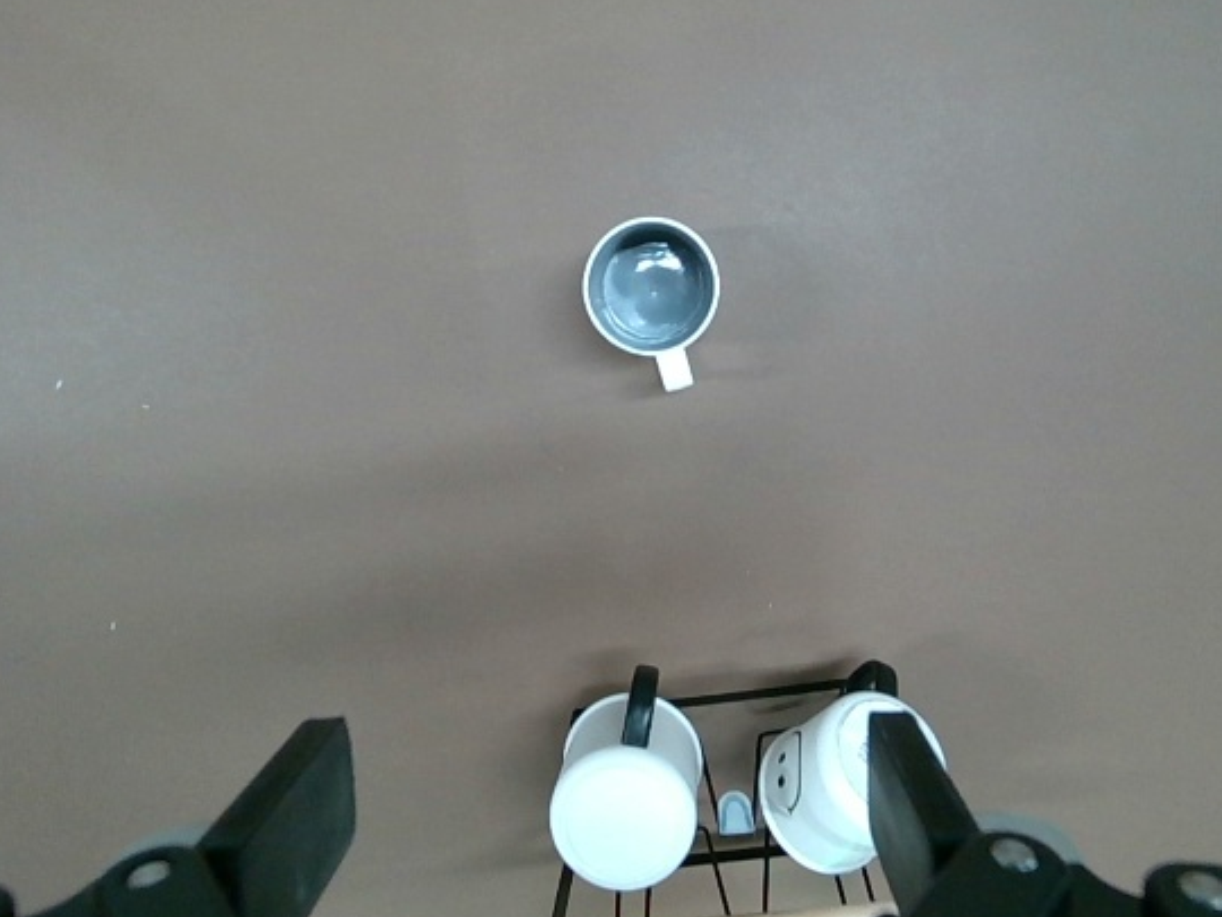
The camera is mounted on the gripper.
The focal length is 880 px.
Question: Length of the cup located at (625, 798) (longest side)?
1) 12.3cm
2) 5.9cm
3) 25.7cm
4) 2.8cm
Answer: 1

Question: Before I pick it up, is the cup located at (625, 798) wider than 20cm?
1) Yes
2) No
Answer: 2

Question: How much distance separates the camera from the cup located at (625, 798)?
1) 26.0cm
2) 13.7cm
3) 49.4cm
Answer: 3

